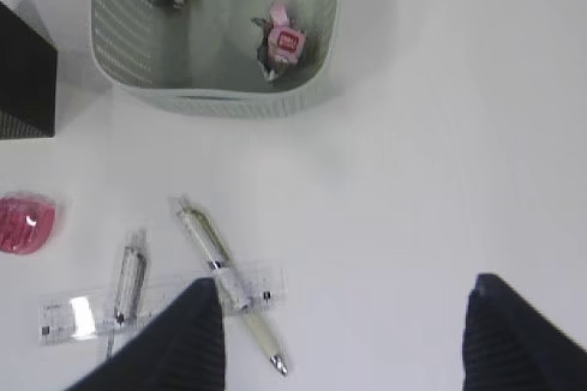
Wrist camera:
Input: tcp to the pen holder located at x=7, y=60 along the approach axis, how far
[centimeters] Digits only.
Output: 28.1
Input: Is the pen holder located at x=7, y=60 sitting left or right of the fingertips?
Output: left
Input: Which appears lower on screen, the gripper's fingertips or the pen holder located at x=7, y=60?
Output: the gripper's fingertips
